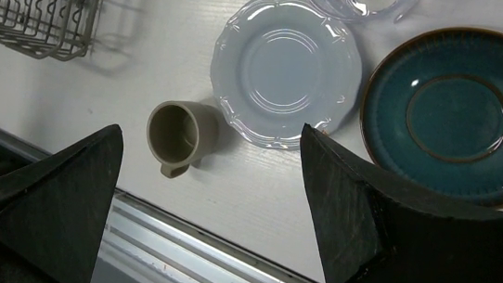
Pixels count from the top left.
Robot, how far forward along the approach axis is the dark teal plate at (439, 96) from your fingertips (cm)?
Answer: The along-axis distance from the fingertips to the dark teal plate at (439, 96) works out to 10.2 cm.
